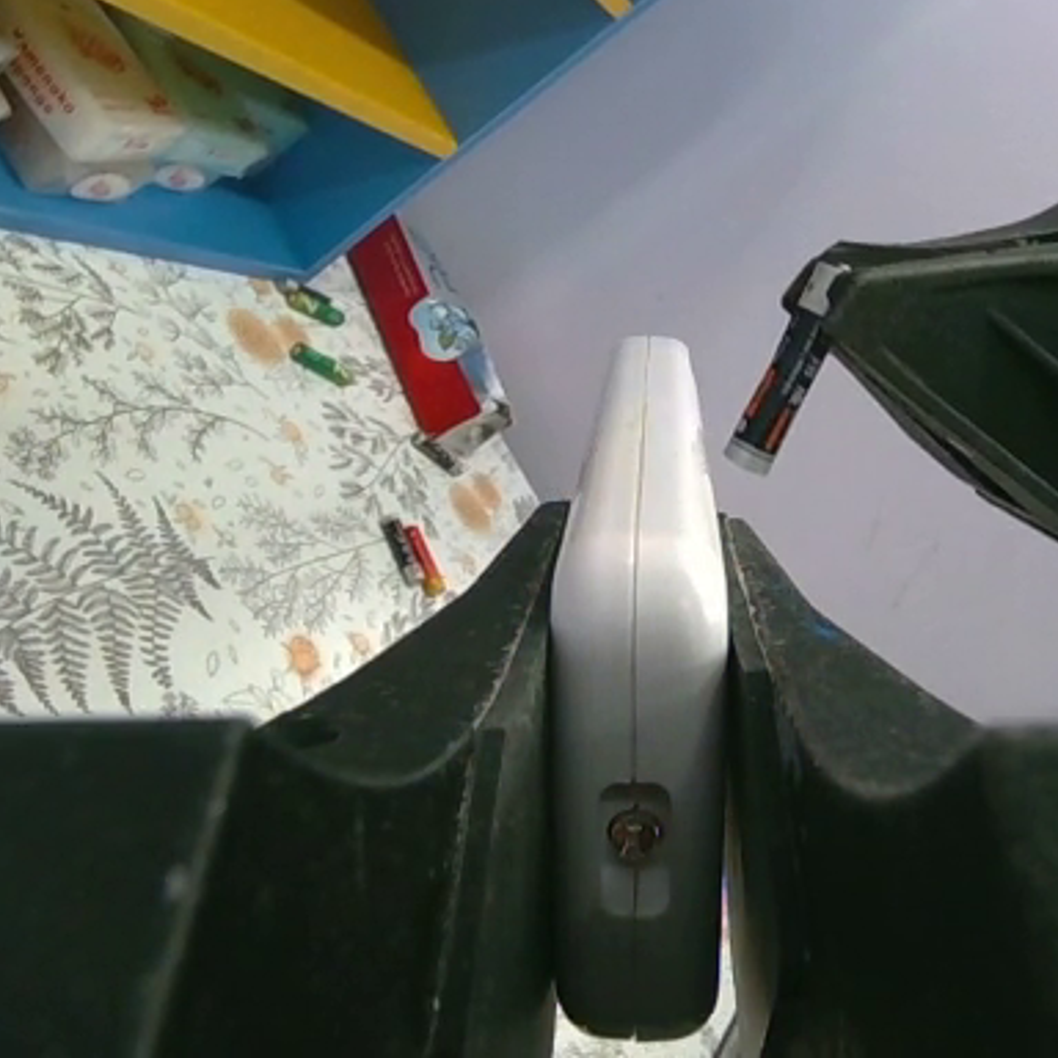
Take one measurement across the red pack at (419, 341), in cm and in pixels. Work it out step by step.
Actual size: about 6.2 cm
Edges: (390, 354), (472, 319)
Size in the image = sqrt((472 - 390)^2 + (354 - 319)^2) = 89 px
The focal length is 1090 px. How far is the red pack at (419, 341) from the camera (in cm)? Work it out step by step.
Depth = focal length * actual size / size in the image = 1090 * 6.2 / 89 = 75.9 cm
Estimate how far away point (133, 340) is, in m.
0.52
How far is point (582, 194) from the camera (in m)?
0.87
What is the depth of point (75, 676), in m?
0.38
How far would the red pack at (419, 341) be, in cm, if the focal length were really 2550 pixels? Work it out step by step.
Depth = focal length * actual size / size in the image = 2550 * 6.2 / 89 = 177.6 cm
